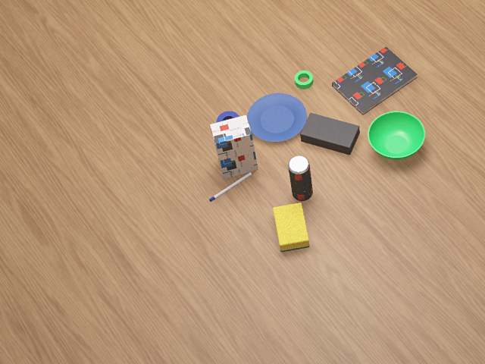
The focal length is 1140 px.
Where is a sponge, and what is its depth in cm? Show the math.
Pixel: (291, 227)
Edge pixels: (287, 205), (295, 249)
Size in pixels = √((295 - 287)² + (249 - 205)²) = 45 px
Physical size ≈ 11.6 cm
Distance = focal length · physical size / size in pixels = 1140 · 11.6 / 45 = 293.9 cm
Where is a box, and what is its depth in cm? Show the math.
Pixel: (330, 133)
Edge pixels: (304, 126), (355, 140)
Size in pixels = √((355 - 304)² + (140 - 126)²) = 53 px
Physical size ≈ 14.2 cm
Distance = focal length · physical size / size in pixels = 1140 · 14.2 / 53 = 305.4 cm
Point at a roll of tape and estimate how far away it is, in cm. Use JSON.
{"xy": [301, 75], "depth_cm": 307.9}
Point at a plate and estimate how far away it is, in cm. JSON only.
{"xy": [276, 117], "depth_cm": 302.0}
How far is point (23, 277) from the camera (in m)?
2.846
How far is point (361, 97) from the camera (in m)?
3.011
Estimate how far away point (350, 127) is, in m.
2.938
